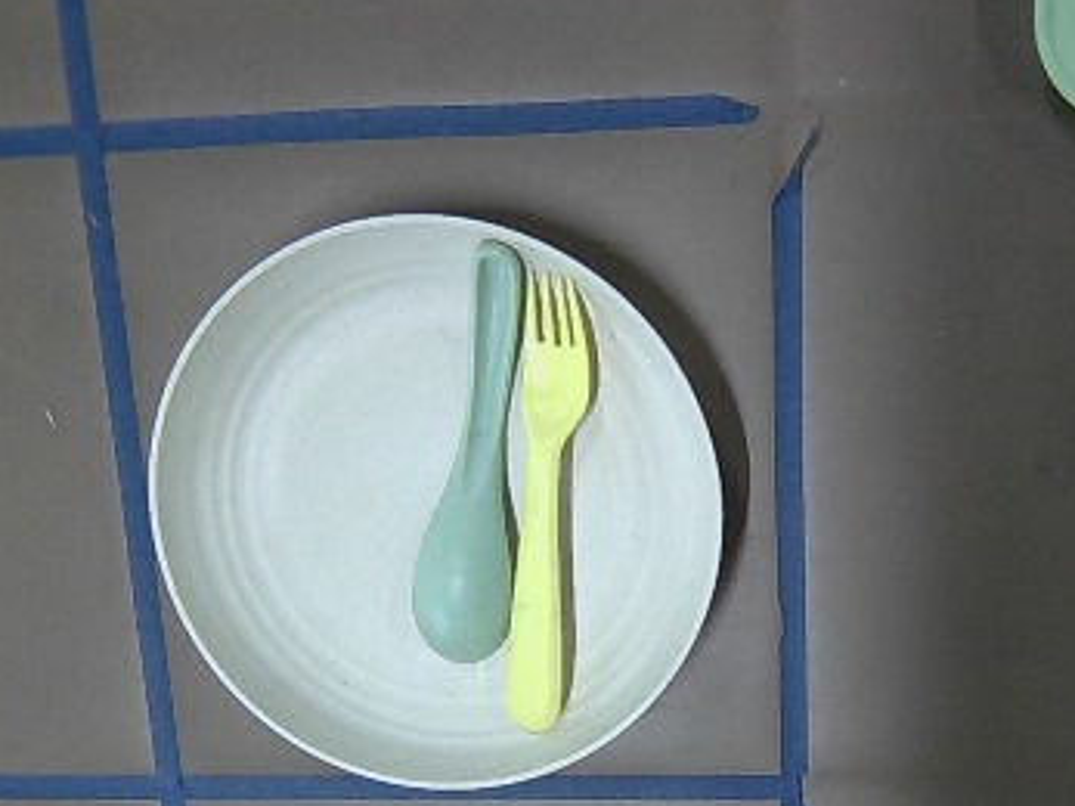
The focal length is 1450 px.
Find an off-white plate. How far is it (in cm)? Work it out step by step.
Position in the image: (314, 407)
Opposite edges: (435, 215), (435, 785)
Apparent span = 785 − 215 = 570 px
Physical span ≈ 20.4 cm
Depth = focal length × physical span ÷ apparent span = 1450 × 20.4 ÷ 570 = 51.9 cm
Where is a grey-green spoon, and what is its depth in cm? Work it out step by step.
Position in the image: (463, 565)
Opposite edges: (457, 658), (486, 244)
Apparent span = √((486 − 457)² + (658 − 244)²) = 415 px
Physical span ≈ 14.8 cm
Depth = focal length × physical span ÷ apparent span = 1450 × 14.8 ÷ 415 = 51.7 cm
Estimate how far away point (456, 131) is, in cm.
48.8
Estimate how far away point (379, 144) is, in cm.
49.1
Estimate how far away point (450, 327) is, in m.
0.504
